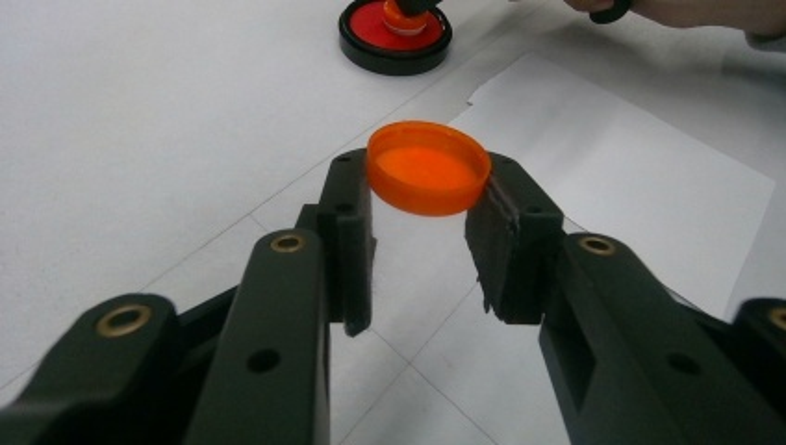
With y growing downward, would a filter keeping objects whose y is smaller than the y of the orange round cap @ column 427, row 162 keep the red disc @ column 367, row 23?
yes
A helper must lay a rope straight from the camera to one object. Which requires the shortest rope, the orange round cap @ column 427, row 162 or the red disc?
the orange round cap
